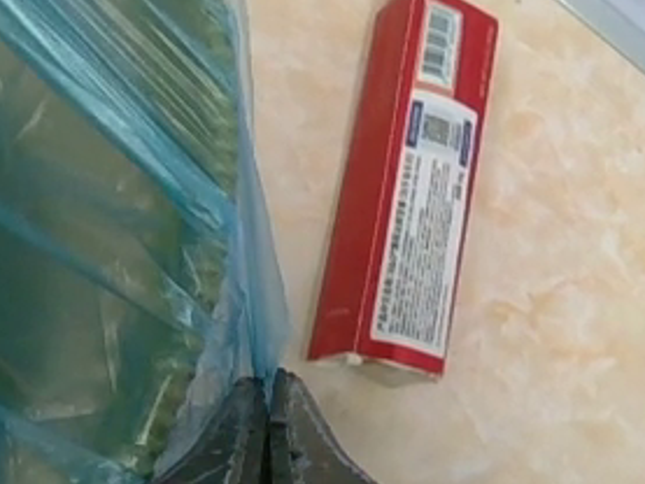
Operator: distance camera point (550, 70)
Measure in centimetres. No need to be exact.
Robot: That's 51 cm.
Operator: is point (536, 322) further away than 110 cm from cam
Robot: No.
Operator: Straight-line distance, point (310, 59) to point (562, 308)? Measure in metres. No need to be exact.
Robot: roughly 0.18 m
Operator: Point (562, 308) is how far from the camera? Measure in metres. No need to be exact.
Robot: Estimated at 0.48 m.
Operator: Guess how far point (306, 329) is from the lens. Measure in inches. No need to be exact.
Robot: Maybe 17 in.
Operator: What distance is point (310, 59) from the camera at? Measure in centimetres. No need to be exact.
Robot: It's about 46 cm away.
